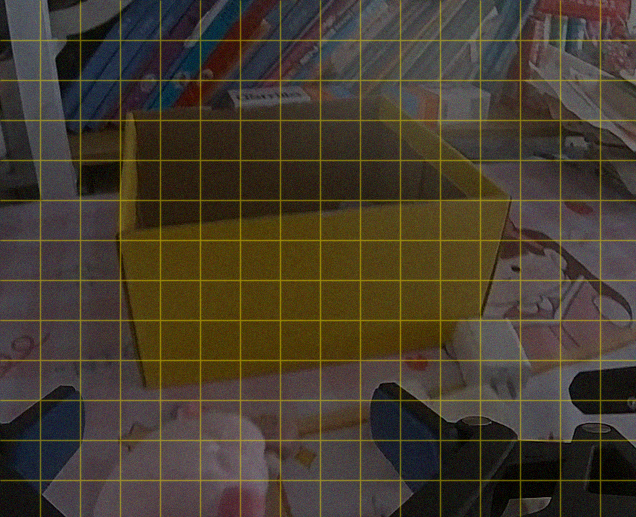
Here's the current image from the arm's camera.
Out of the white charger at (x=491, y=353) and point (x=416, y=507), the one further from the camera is the white charger at (x=491, y=353).
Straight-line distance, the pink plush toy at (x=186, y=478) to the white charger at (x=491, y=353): 222 mm.
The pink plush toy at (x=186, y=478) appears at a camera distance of 194 mm.
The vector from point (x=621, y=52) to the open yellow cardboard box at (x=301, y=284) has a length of 725 mm.
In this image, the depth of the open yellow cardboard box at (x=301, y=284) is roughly 316 mm.
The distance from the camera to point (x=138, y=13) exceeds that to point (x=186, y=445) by 328 mm.
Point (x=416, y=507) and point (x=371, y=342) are 289 mm apart.
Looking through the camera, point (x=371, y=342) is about 359 mm away.
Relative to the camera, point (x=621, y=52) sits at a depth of 724 mm.
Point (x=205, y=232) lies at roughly 280 mm from the camera.
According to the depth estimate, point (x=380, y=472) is 293 mm from the camera.
